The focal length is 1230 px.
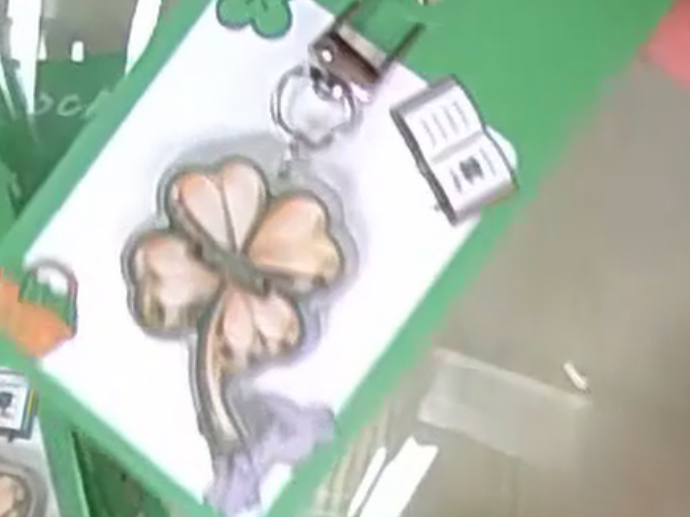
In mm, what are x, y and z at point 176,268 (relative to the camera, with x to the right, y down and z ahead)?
(-26, 1, 195)

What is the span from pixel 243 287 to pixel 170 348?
0.015 metres

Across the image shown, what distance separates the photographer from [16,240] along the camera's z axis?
20.5cm

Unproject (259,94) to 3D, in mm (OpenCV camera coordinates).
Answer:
(-14, -27, 197)

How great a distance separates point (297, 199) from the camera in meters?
0.191

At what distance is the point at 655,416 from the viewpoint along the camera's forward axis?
0.937ft

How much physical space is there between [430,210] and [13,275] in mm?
69

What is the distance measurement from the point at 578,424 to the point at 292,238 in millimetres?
119

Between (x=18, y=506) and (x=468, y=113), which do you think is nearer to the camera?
(x=468, y=113)

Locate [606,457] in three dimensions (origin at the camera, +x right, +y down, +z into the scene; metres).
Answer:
(0.059, 0.044, 0.280)

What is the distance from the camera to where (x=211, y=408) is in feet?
0.637

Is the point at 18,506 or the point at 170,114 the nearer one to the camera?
the point at 170,114

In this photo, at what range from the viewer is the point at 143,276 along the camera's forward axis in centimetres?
19.6

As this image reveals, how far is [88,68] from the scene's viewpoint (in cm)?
32.2

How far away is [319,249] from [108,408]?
0.043 m

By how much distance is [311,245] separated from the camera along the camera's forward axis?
19.1 centimetres

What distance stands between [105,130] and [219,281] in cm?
3.3

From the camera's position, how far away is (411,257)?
0.193 meters

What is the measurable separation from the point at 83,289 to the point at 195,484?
0.036m

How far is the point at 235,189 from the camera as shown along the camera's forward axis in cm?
19.3
